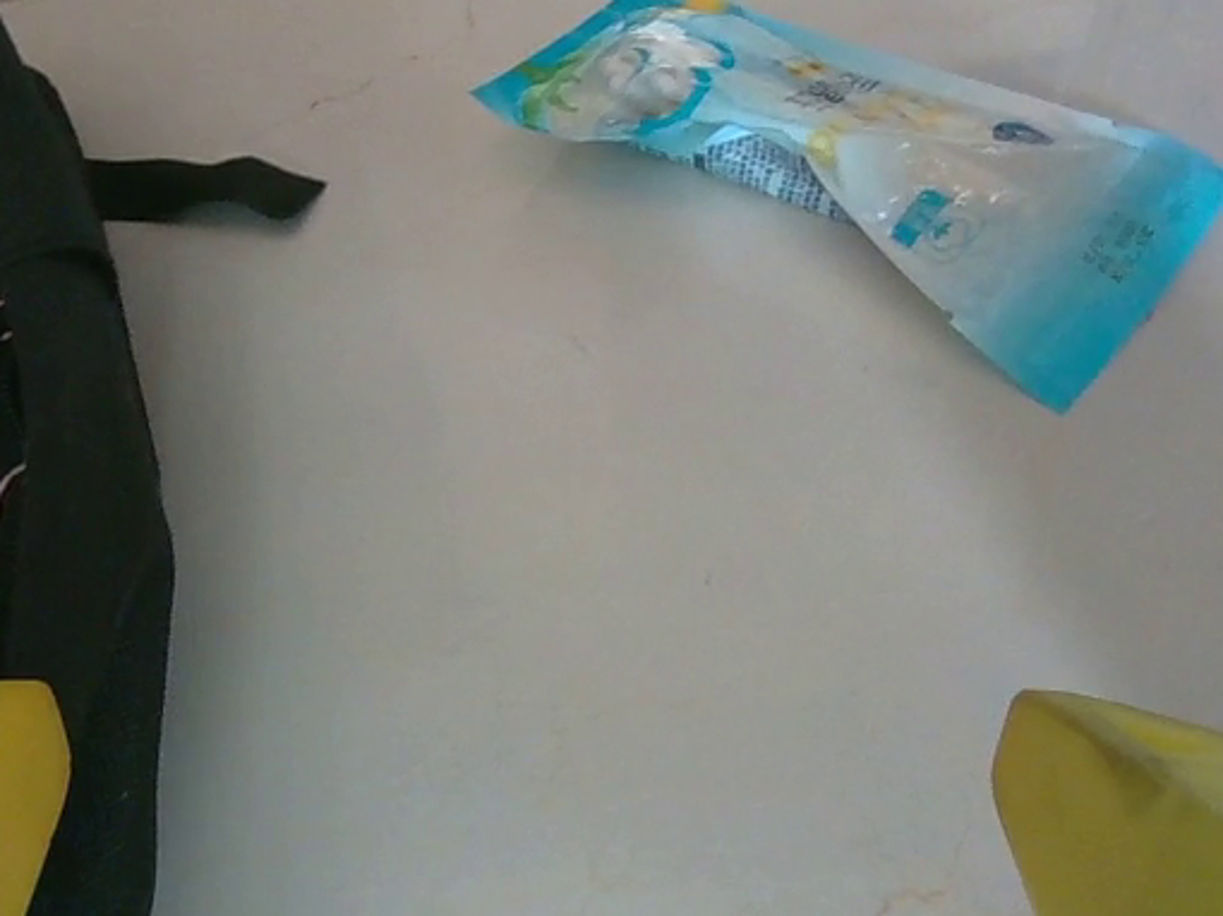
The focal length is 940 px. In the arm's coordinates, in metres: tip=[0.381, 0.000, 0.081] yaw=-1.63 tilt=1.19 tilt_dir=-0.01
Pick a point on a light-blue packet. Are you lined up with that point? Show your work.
Light-blue packet: pixel (883, 159)
Going straight down, the gripper lands at: (583, 906)
Offset right in the image ≈ 0.079 m
Offset up in the image ≈ 0.153 m
Image right, in the arm's axes = (cos(yaw), sin(yaw)) = (cos(-1.63), sin(-1.63)) = (-0.059, -0.998)
Image up, in the arm's axes = (-sin(yaw), cos(yaw)) = (0.998, -0.059)
Move = offset right × image right + offset up × image up = 0.079 × (-0.059, -0.998) + 0.153 × (0.998, -0.059) = (0.148, -0.088) m
Target = tip + move = (0.381, 0.000) + (0.148, -0.088) = (0.529, -0.088) m
Distance to move = √(0.148² + (-0.088)²) = 0.172 m
Lined up (within 0.02 m)? 0.172 ≥ 0.02, so no
